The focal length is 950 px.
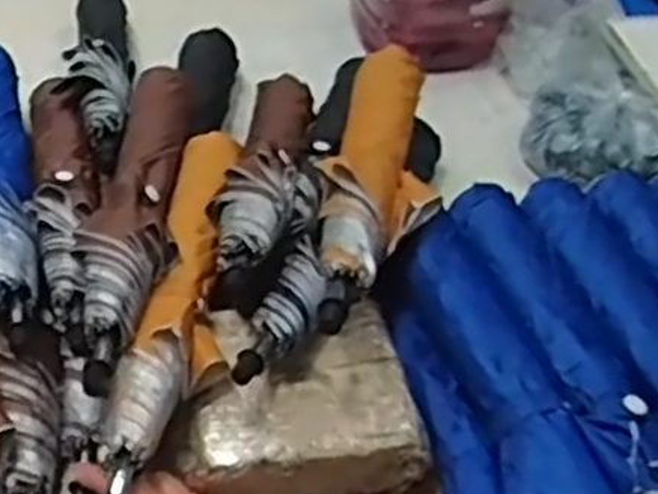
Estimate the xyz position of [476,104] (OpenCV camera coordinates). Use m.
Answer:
(0.135, -0.134, 0.924)

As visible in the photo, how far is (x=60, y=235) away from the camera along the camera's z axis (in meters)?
0.613

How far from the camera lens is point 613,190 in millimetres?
675

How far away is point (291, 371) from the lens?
583 millimetres

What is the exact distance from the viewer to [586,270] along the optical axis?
0.627m

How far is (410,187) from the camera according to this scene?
2.100 feet

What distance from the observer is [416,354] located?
61.8 cm

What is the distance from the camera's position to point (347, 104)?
0.746 m

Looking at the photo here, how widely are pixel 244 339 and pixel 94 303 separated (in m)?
0.098

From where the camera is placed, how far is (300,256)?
60.9 centimetres

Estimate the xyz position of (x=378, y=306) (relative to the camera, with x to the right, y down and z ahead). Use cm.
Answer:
(3.0, 3.9, 63.2)

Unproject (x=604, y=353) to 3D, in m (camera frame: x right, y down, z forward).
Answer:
(0.157, 0.062, 0.577)

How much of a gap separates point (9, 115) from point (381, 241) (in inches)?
13.07

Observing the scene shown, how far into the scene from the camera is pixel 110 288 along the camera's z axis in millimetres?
553
